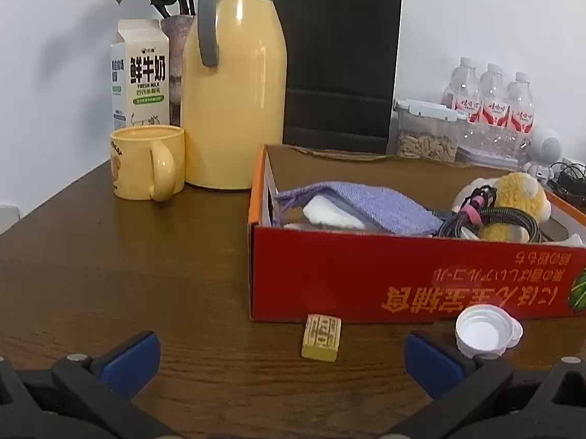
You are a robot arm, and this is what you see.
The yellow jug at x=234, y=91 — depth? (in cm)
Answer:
Around 43.2 cm
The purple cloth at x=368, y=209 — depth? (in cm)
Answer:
Around 28.6 cm
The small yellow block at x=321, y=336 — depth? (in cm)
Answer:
Around 22.6 cm
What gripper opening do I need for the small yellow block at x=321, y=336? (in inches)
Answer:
Around 0.9 in
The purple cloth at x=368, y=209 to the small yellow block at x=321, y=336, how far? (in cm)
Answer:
Around 10.9 cm
